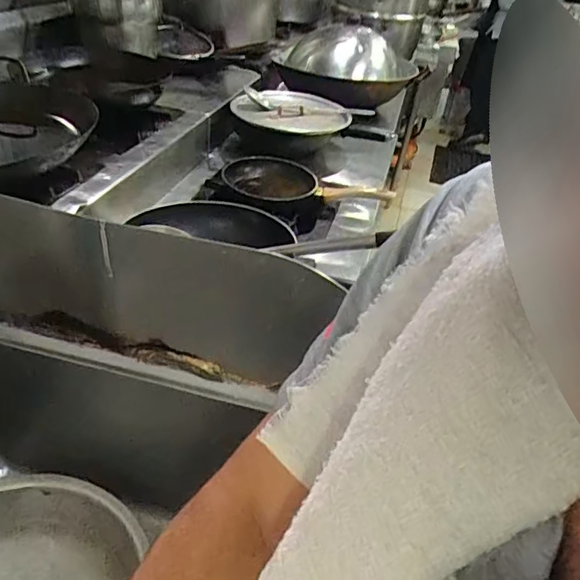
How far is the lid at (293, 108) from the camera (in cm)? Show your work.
Opposite edges: (238, 96), (370, 116)
Real size ≈ 35.7 cm
Size in pixels = √((370 - 238)² + (116 - 96)²) = 134 px
Focal length ≈ 520 px
Distance from the camera = focal length × real size / size in pixels = 520 × 35.7 / 134 = 138.5 cm
